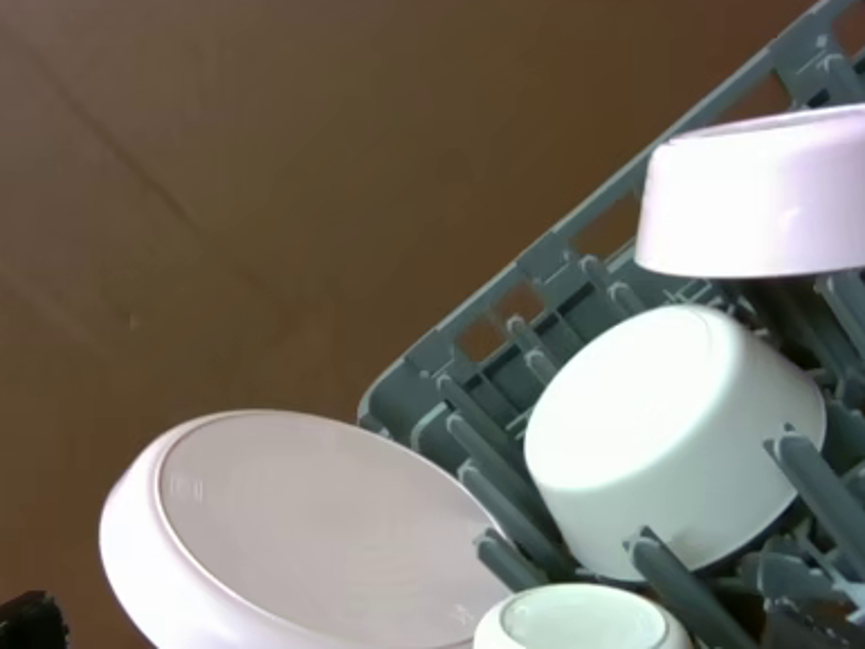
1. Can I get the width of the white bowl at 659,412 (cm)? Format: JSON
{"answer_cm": 10.4}
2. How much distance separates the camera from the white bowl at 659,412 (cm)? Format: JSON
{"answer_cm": 25.5}
